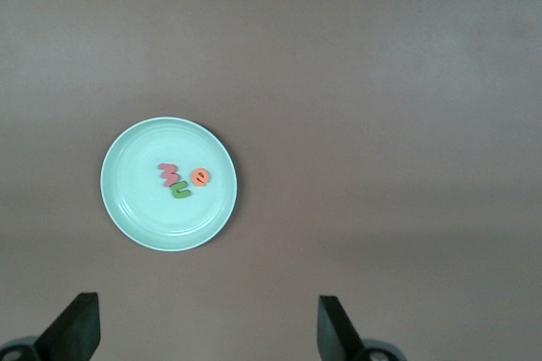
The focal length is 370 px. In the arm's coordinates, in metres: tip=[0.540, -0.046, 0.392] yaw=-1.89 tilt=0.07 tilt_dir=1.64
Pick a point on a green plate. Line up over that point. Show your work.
Green plate: pixel (123, 219)
Where the gripper would land: (243, 170)
Offset right in the picture ≈ -0.180 m
Offset up in the picture ≈ -0.072 m
Picture right, in the arm's axes = (cos(yaw), sin(yaw)) = (cos(-1.89), sin(-1.89)) = (-0.314, -0.949)
Picture up, in the arm's axes = (-sin(yaw), cos(yaw)) = (0.949, -0.314)
Move = offset right · picture right + offset up · picture up = -0.180 · (-0.314, -0.949) + (-0.072) · (0.949, -0.314) = (-0.012, 0.193) m
Target = tip + move = (0.540, -0.046) + (-0.012, 0.193) = (0.528, 0.147) m
Length of the move = √((-0.012)² + 0.193²) = 0.193 m
Lined up before the move (within 0.02 m)? 0.193 ≥ 0.02, so no
